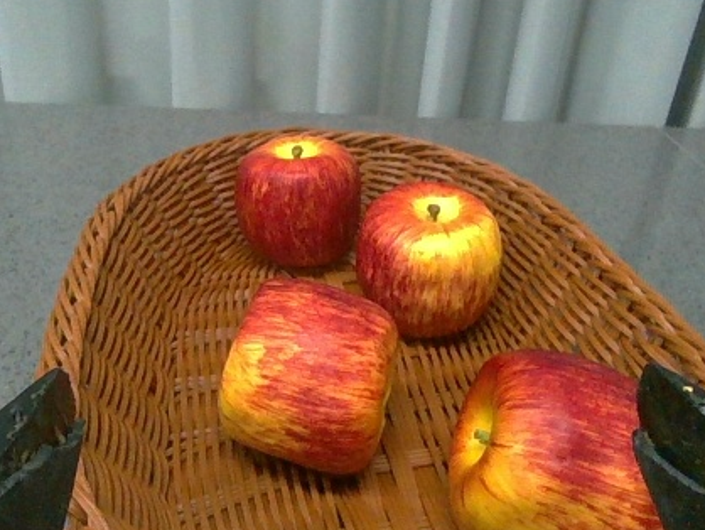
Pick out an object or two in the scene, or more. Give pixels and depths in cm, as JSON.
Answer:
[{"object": "apples", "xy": [429, 257], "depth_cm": 30.3}]

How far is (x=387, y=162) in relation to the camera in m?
0.42

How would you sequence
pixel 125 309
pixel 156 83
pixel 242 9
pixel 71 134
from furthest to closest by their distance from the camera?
pixel 156 83 → pixel 242 9 → pixel 71 134 → pixel 125 309

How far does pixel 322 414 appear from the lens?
0.23 metres

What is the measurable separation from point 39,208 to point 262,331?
11.73 inches

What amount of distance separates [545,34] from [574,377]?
493 millimetres

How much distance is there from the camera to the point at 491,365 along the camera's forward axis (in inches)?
9.17

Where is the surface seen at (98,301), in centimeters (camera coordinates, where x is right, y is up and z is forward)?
(-10.6, -1.5, 27.4)

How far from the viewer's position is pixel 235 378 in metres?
0.23

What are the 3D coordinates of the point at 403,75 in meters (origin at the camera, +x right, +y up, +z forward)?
(0.050, 0.189, 0.670)

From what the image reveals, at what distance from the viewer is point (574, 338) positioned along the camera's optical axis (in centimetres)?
31.3

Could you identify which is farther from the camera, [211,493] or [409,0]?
[409,0]

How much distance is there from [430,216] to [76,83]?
47.2 centimetres

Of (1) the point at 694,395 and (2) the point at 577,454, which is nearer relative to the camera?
(1) the point at 694,395

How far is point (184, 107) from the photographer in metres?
0.64

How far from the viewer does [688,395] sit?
95mm

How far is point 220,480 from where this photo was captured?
0.26 metres

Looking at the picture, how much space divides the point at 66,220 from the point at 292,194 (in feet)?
0.63
